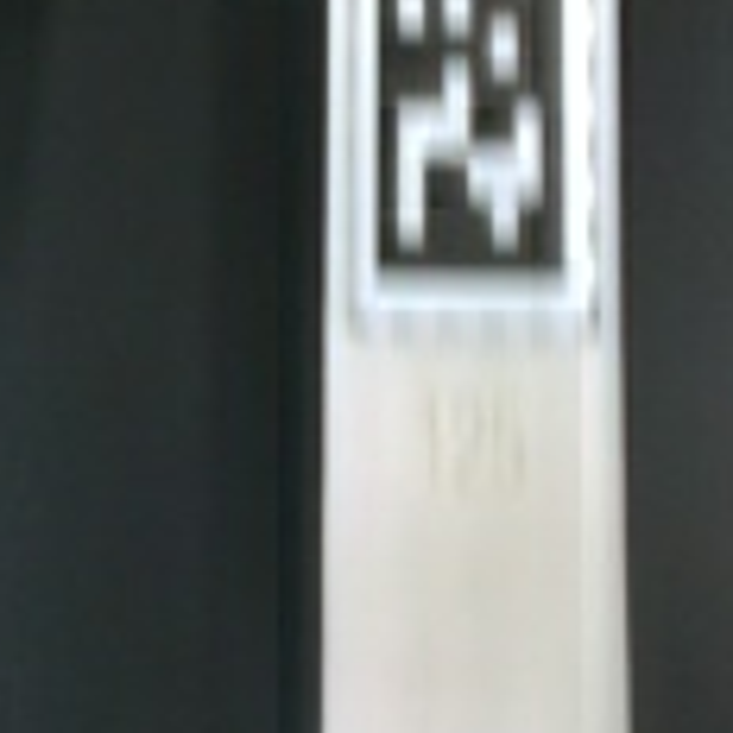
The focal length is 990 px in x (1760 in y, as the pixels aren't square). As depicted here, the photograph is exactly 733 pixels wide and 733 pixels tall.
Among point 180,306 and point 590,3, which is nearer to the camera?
point 590,3

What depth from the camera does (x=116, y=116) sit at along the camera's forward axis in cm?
13.5

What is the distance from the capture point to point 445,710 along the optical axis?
0.100m

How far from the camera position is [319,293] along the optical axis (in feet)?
0.438

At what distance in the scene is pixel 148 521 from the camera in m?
0.133

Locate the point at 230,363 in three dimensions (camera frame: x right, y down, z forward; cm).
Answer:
(-1.8, 0.0, 13.4)

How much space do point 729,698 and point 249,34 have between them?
0.260 ft

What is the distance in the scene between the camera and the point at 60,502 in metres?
0.134

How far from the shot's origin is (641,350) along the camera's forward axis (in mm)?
132

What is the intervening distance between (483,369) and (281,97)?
1.78 inches

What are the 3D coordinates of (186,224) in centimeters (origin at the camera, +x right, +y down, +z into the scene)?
(-2.5, -1.1, 13.5)

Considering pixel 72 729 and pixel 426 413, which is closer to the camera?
pixel 426 413

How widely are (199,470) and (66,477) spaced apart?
0.018 metres

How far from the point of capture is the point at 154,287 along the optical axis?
0.134m

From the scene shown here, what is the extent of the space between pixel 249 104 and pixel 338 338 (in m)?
0.039

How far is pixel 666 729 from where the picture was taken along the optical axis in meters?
0.130

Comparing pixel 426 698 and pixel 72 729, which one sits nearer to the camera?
pixel 426 698

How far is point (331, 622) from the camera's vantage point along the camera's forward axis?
0.102m

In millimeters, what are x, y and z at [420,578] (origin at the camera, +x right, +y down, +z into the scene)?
(5, 12, 101)

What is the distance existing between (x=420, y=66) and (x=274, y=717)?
0.054 m

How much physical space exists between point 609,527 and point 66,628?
0.237 ft
